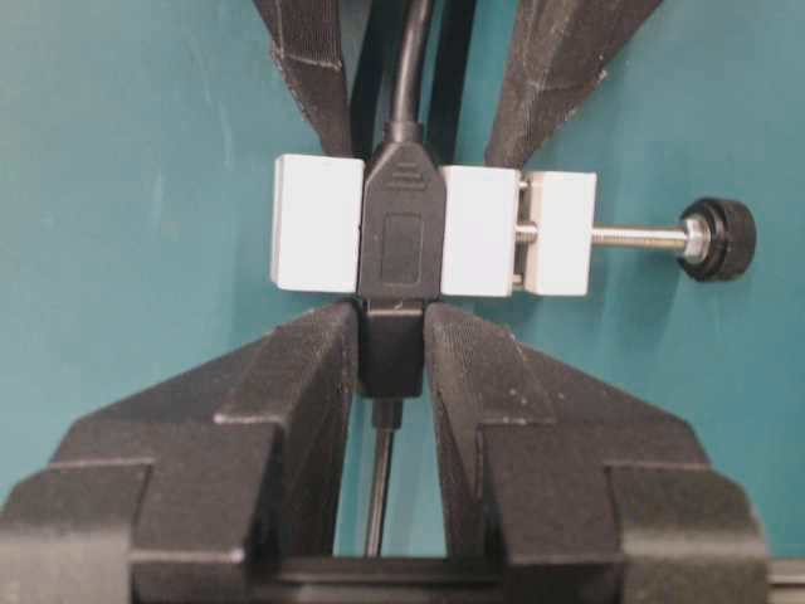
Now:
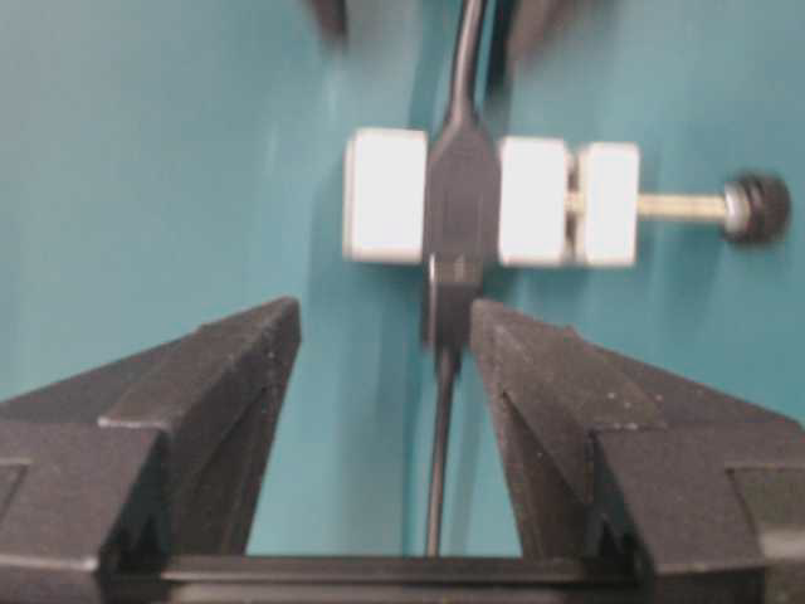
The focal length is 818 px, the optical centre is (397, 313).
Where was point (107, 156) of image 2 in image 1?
out of view
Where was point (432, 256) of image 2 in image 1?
moved
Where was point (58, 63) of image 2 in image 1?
out of view
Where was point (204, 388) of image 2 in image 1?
on the gripper
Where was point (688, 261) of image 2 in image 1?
[647, 293]
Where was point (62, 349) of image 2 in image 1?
out of view
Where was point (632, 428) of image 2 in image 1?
on the gripper
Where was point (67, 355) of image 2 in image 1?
out of view
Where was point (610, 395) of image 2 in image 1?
on the gripper
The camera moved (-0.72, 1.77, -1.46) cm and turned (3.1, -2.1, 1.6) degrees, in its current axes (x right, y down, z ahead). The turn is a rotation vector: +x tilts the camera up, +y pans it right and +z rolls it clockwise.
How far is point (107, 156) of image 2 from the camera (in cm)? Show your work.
In image 1: out of view, so can't triangulate
Depth ≈ 18.0 cm
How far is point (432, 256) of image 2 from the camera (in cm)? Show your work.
In image 1: it moved, so can't triangulate
Depth ≈ 16.9 cm
